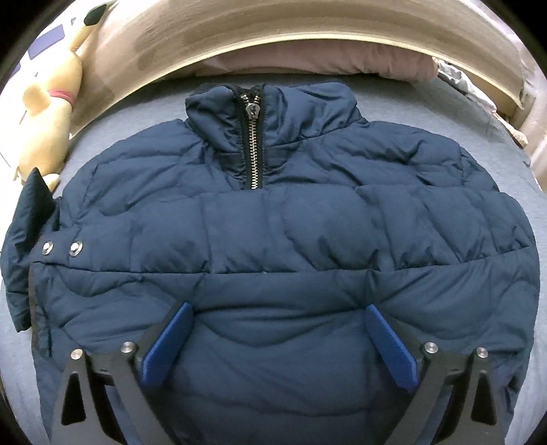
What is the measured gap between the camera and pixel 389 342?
79 mm

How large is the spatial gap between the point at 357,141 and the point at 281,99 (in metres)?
0.069

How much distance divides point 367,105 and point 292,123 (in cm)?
16.4

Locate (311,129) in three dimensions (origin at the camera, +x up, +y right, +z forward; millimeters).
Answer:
(86, 29, 148)

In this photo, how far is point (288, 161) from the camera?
0.148 m

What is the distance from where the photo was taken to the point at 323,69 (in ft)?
0.891

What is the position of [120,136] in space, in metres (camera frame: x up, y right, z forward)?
(0.151, -0.229, 0.221)

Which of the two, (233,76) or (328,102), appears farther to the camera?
(233,76)

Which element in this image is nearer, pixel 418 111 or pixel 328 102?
pixel 328 102

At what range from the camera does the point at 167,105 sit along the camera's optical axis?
0.248 m

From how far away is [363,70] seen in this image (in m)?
0.263

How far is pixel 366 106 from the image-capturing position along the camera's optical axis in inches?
8.67

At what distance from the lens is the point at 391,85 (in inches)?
10.70

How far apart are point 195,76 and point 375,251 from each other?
1.461ft

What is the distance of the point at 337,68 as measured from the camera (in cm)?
26.8

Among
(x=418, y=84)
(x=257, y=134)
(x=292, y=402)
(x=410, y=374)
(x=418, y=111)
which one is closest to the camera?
(x=410, y=374)
